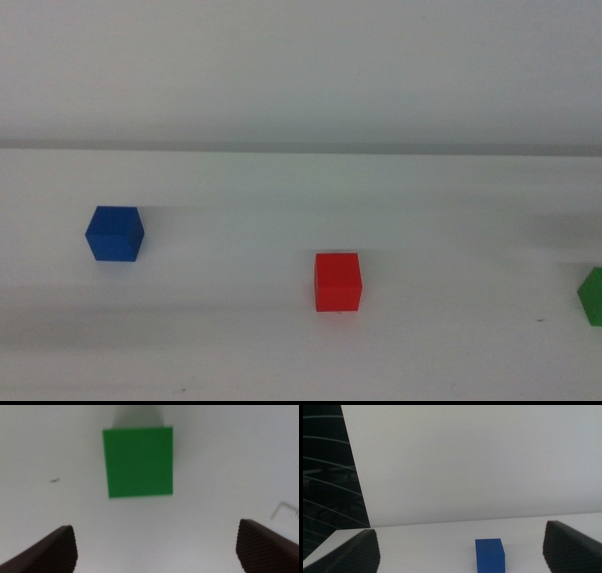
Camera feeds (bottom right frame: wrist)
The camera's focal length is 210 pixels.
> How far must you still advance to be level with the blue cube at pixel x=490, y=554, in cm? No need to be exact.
20
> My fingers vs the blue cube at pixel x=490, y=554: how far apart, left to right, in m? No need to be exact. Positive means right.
+0.06
